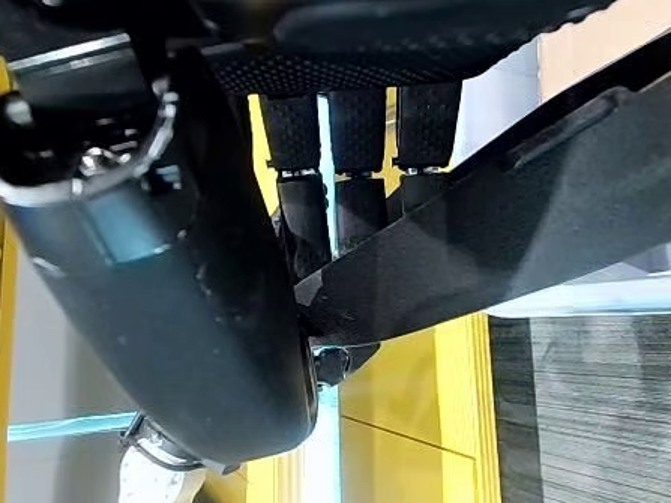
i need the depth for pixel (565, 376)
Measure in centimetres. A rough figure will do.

94 centimetres

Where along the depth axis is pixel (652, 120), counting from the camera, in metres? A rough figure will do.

0.07 metres

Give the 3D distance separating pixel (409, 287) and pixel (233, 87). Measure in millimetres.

49 millimetres

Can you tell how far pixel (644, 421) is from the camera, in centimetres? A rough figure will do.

81 centimetres

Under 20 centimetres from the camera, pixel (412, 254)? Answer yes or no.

yes

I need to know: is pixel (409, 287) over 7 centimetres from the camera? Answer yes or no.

yes

